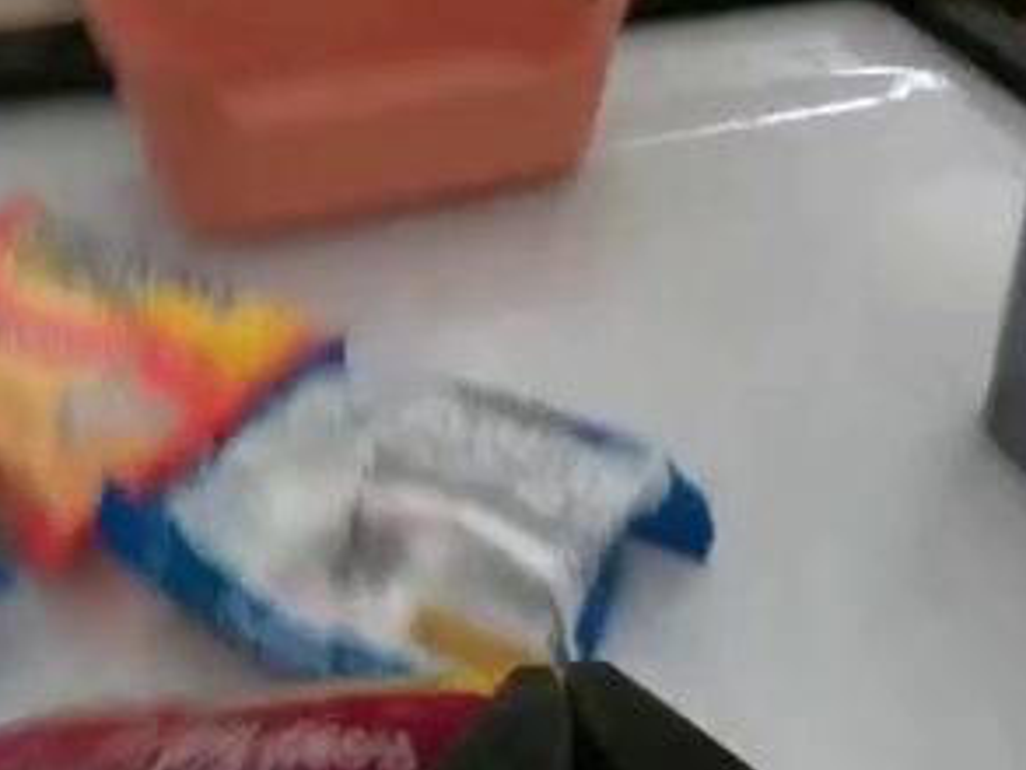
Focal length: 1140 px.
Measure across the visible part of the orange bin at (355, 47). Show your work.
Physical size ≈ 18.3 cm
Edge pixels: (120, 86), (617, 24)
Apparent size = √((617 − 120)² + (86 − 24)²) = 501 px
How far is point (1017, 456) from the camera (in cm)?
33.6
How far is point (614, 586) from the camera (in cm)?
29.9
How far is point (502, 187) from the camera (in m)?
0.455
